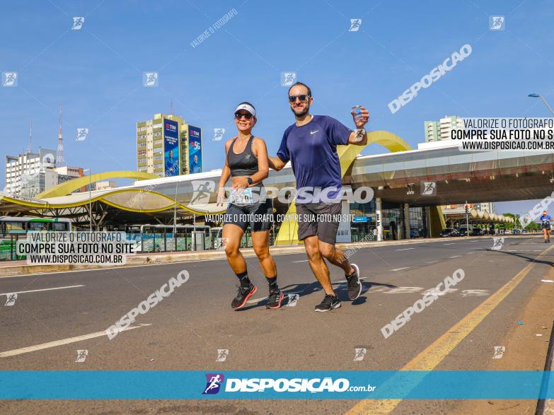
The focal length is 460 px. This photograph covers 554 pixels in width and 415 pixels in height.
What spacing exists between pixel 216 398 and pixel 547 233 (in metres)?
30.7

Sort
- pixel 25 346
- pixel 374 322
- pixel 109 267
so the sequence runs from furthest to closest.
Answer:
pixel 109 267, pixel 374 322, pixel 25 346

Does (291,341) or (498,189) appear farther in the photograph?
(498,189)

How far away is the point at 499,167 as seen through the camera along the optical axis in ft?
122

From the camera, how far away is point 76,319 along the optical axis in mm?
4403

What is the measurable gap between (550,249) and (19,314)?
20.3 meters

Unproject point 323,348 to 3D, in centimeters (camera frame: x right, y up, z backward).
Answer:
(32, -97, -311)

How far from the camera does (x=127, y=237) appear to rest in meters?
26.1

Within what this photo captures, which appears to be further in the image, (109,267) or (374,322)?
(109,267)

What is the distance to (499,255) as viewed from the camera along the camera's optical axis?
14793 millimetres

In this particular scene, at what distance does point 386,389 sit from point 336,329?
1.37 metres

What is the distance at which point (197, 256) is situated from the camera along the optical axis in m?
18.7

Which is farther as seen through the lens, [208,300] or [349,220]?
[349,220]

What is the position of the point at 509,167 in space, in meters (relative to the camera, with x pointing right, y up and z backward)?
(19.02, 3.30, -36.71)

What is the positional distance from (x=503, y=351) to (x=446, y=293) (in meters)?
2.90

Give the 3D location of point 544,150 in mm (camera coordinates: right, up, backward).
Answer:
(20880, 4421, -35003)

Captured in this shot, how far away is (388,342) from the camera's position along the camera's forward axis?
3.31m

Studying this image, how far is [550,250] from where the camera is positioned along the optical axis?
17880 millimetres

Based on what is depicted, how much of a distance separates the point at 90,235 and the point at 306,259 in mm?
12200

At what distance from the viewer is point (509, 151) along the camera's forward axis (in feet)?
119

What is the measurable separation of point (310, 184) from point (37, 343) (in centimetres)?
277

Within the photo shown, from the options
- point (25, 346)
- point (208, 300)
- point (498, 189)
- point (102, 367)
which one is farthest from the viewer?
point (498, 189)

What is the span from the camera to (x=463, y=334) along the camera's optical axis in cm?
359
